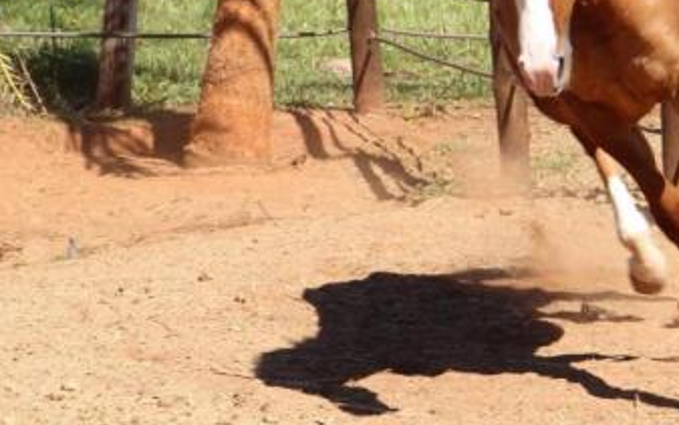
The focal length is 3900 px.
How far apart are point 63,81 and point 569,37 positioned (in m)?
11.2

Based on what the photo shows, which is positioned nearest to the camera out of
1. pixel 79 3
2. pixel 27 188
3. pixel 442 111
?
pixel 27 188

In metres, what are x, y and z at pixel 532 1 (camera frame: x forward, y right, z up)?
(10.27, 0.51, 0.56)

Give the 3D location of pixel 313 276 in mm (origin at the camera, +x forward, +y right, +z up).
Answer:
(14775, -99, -244)

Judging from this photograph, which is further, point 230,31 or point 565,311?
point 230,31

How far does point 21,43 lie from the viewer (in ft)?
75.9

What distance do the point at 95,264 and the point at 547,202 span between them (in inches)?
105

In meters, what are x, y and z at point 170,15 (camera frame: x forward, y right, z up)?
(26.36, -1.15, 1.34)

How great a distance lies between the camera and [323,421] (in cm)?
1143

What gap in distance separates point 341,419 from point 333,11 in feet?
51.0

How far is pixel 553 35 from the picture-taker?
405 inches

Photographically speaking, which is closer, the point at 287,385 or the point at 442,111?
the point at 287,385

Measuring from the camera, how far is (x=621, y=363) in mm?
12582

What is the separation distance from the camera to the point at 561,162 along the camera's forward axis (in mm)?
18999

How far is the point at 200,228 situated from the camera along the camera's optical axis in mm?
16906

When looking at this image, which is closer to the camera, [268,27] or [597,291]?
[597,291]

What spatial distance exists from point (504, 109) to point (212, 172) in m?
1.80

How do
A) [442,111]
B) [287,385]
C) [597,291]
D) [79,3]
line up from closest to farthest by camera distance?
[287,385], [597,291], [442,111], [79,3]

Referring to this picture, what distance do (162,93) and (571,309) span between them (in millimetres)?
8217

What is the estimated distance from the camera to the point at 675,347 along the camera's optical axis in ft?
42.4

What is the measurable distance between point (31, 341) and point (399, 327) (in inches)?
53.1

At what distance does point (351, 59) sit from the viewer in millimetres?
21835

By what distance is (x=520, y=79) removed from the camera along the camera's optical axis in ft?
34.3
